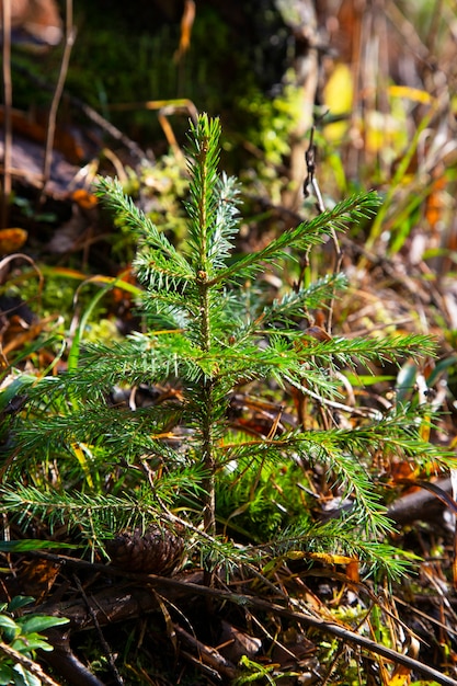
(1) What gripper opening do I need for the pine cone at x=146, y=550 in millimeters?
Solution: 39
